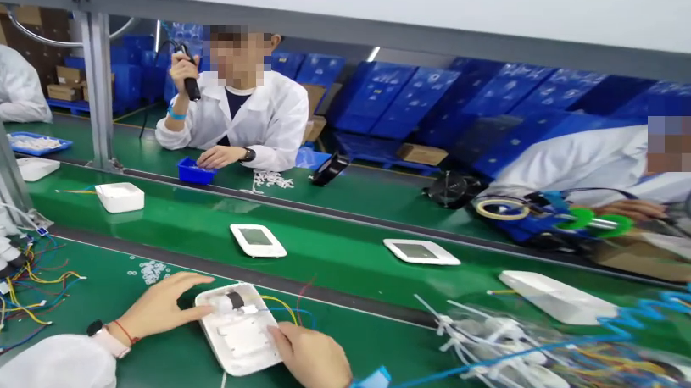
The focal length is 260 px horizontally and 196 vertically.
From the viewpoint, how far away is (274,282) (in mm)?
464

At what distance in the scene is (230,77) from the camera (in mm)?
729

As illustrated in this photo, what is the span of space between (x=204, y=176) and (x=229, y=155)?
10.9 cm

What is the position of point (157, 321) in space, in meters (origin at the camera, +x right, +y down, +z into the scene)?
(-0.192, 0.204, 0.249)

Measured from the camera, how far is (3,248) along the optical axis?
0.21m

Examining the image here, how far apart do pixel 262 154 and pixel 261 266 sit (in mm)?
491

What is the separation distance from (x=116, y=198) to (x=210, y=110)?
0.58 meters

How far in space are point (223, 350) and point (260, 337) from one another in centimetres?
5.5

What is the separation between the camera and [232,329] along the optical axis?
33.4cm

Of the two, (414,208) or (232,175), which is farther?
(414,208)

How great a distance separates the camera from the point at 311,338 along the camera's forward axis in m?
0.33

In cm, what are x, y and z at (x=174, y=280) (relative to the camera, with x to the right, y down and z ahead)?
(-19.4, 15.2, 29.5)

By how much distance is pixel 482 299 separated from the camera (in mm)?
722

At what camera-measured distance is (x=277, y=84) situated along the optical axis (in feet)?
2.86

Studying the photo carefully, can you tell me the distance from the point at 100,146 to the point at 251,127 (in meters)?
0.52

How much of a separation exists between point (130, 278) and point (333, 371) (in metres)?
0.30

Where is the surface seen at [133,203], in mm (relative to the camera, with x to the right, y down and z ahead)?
(-425, 20, 478)

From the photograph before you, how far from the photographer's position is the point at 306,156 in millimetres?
1707

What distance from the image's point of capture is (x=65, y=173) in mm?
503
